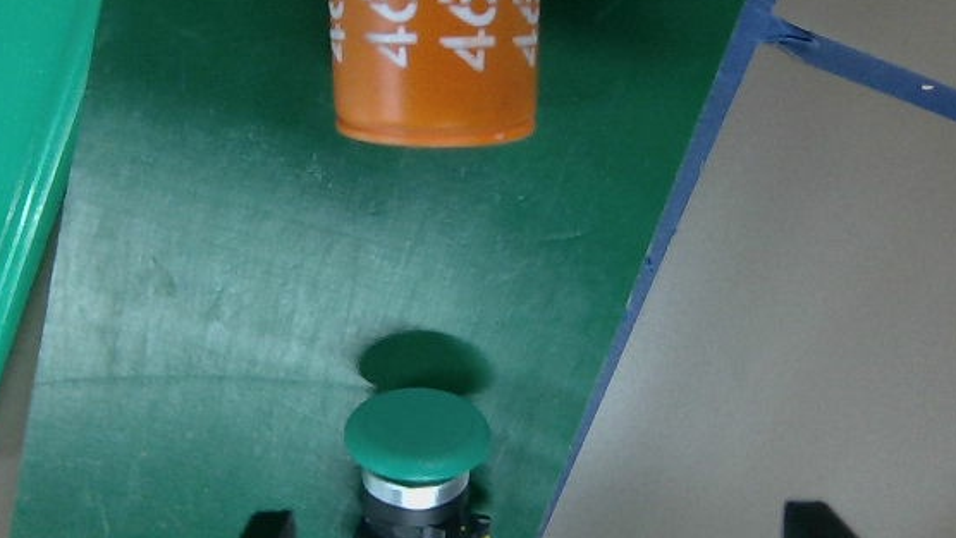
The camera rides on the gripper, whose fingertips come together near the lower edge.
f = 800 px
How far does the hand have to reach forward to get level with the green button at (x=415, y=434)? around 5.0 cm
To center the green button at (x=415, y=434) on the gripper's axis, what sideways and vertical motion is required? left 2.8 cm, up 0.0 cm
